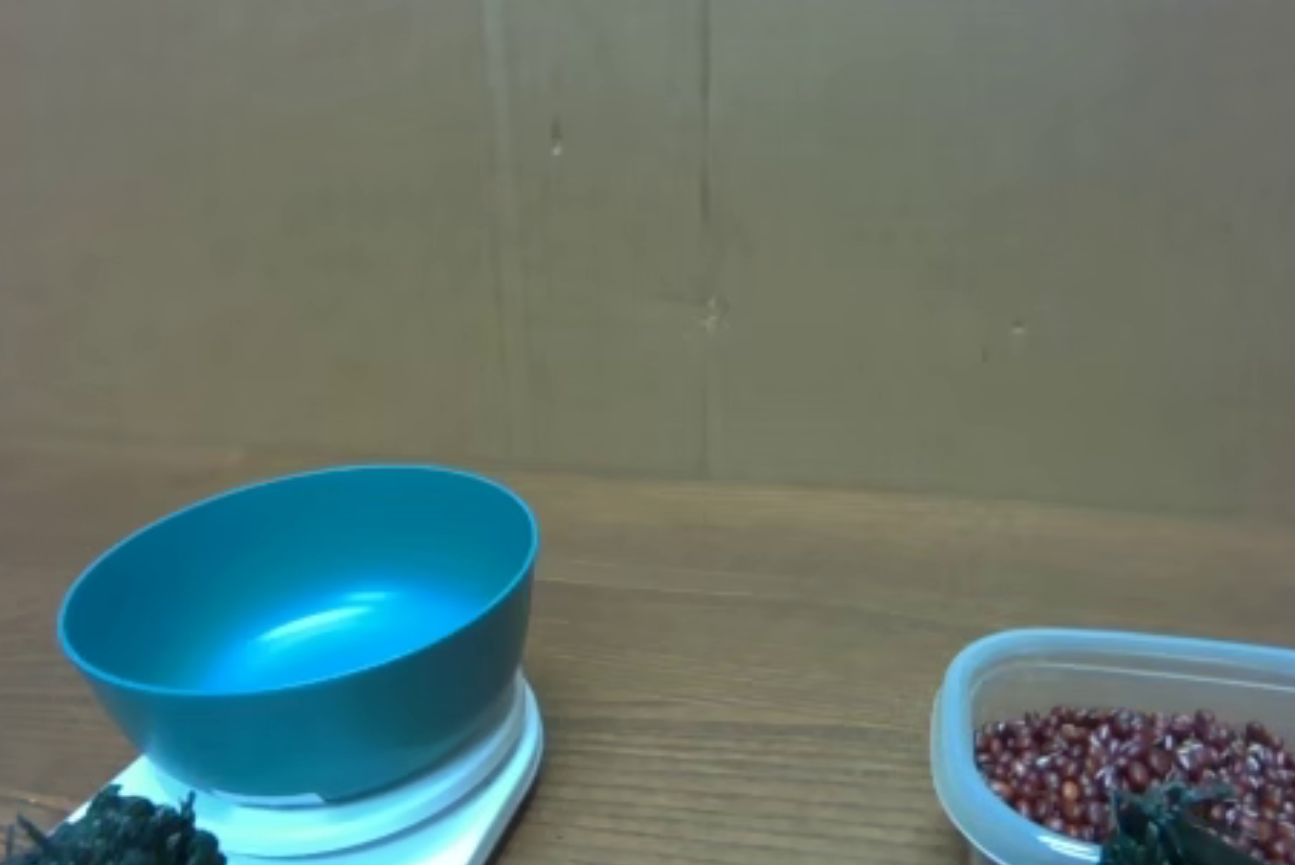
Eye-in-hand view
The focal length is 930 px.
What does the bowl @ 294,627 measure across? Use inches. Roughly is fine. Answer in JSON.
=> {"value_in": 6}
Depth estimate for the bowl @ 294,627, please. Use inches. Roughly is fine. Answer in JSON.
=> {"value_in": 16}
